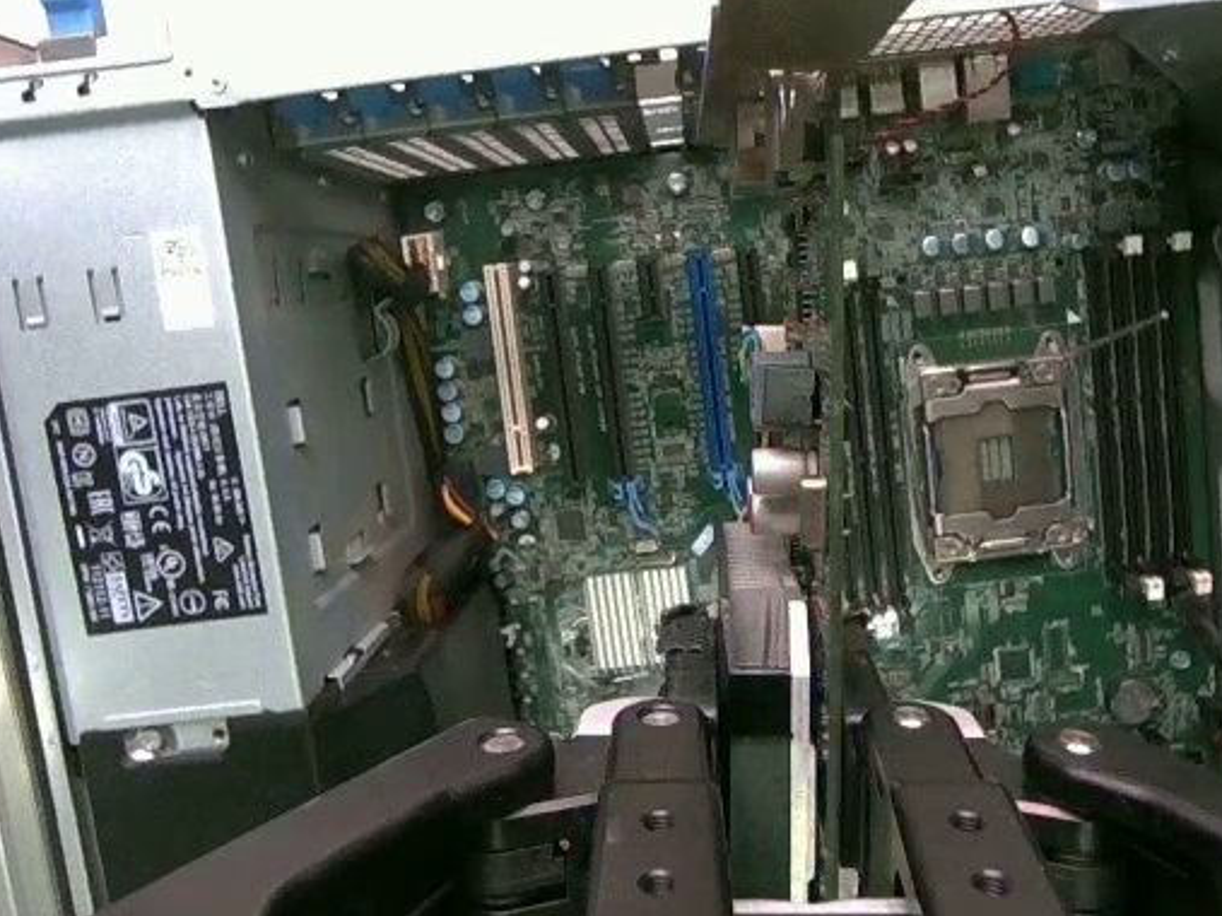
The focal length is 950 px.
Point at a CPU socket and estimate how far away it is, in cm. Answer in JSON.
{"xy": [989, 425], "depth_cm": 39.8}
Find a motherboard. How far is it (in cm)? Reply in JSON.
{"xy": [635, 341], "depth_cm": 39.5}
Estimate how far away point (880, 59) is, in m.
0.349
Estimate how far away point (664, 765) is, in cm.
10.4
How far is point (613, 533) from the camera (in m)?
0.401
